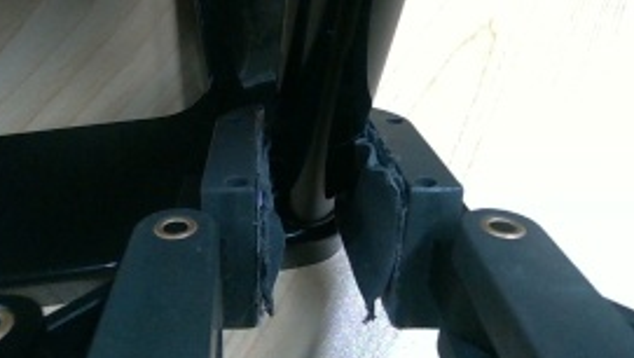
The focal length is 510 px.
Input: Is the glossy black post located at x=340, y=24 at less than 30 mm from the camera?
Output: no
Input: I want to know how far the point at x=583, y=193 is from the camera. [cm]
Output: approx. 13.9 cm
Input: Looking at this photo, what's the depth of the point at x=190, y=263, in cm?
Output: approx. 6.5 cm
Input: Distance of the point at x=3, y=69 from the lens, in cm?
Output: approx. 13.7 cm
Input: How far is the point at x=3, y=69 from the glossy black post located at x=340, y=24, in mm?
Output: approx. 115 mm
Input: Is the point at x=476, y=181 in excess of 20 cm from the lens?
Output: no
